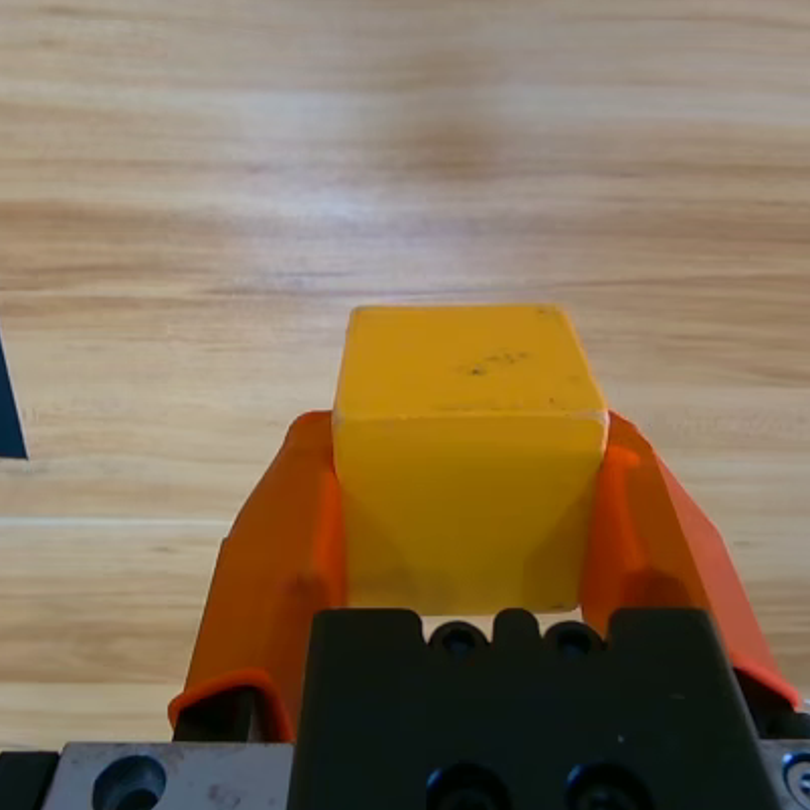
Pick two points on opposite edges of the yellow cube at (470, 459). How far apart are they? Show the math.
Actual span ≈ 4.0 cm
Edges: (336, 459), (600, 459)
Apparent span = 600 - 336 = 264 px
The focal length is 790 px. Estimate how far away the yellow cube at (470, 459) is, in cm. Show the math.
Depth = focal length * actual span / apparent span = 790 * 4.0 / 264 = 12.0 cm
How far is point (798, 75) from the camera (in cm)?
24.0
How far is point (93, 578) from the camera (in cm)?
32.7
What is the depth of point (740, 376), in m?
0.288
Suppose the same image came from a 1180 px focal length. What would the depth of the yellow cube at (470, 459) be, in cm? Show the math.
Depth = focal length * actual span / apparent span = 1180 * 4.0 / 264 = 17.9 cm
